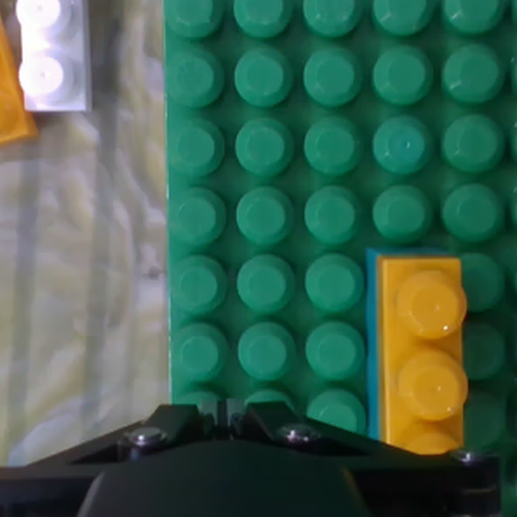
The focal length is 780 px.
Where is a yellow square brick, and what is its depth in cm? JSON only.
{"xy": [423, 305], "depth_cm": 29.8}
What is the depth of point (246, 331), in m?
0.360
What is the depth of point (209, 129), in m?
0.354
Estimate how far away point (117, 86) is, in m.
0.415
